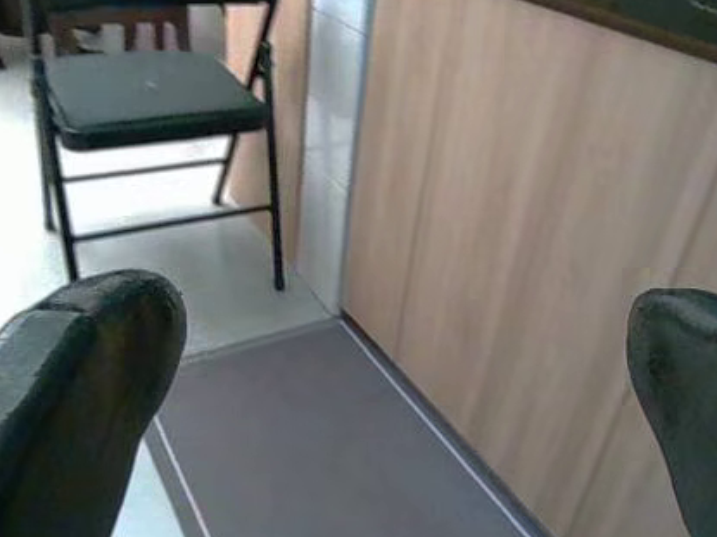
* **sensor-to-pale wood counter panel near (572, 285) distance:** 36.0 inches.
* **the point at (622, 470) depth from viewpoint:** 35.9 inches.
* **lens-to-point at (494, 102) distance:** 37.9 inches.
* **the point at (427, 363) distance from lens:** 49.6 inches.
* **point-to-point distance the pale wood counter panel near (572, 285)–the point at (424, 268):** 13.1 inches.
